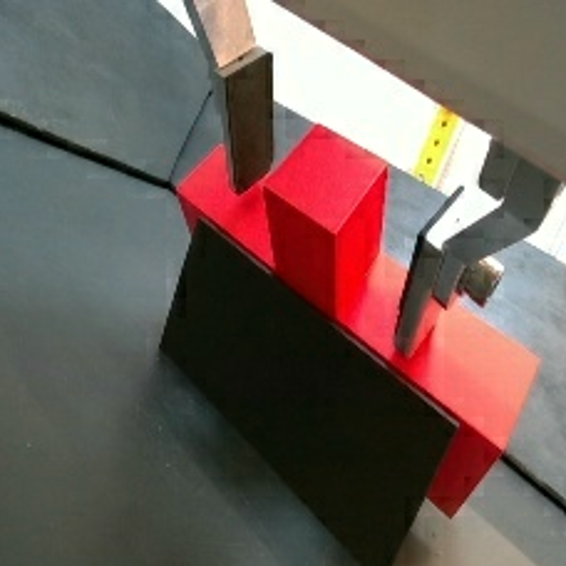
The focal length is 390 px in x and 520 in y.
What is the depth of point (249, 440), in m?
0.15
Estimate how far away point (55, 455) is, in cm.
10.4
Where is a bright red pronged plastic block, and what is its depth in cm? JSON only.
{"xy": [326, 202], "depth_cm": 12.2}
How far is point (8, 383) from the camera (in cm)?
11.5
